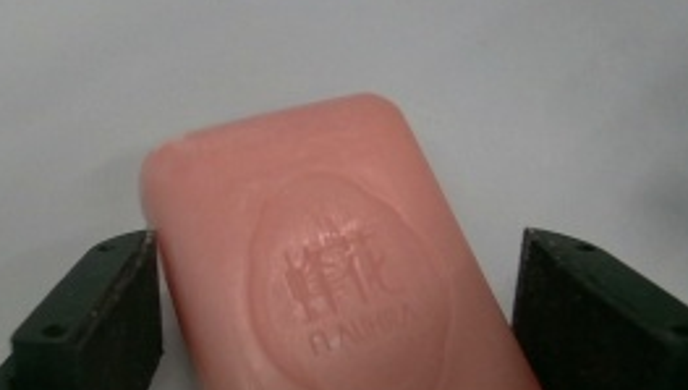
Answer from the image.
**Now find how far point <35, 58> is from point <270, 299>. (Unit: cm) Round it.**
They're about 9 cm apart.

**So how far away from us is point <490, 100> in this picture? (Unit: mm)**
Around 154 mm.

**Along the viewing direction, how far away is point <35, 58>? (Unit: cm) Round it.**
13 cm from the camera.

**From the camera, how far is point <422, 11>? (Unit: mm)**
It's roughly 163 mm from the lens.

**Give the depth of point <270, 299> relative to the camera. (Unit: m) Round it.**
The camera is 0.09 m from point <270, 299>.

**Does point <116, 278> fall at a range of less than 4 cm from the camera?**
no

